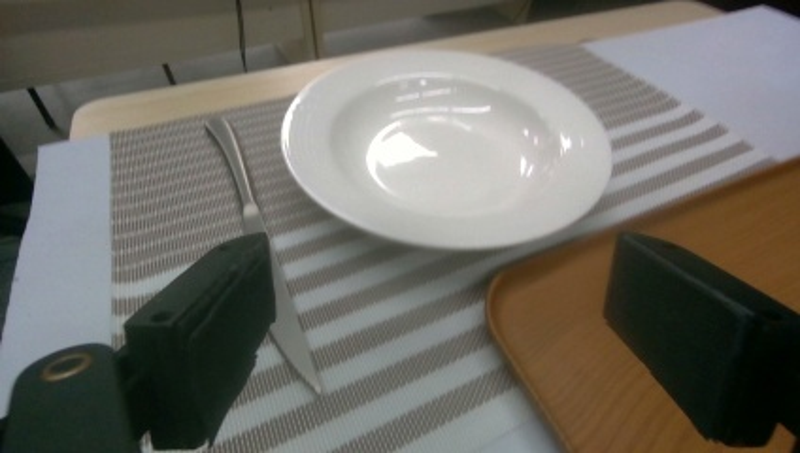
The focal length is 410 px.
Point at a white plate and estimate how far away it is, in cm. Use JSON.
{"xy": [446, 148], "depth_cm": 29.7}
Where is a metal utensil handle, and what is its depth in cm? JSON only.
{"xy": [217, 127], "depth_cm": 30.9}
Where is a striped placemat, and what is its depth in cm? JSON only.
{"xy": [423, 395], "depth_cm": 18.5}
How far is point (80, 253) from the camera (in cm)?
23.2
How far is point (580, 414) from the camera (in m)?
0.179
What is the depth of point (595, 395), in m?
0.185
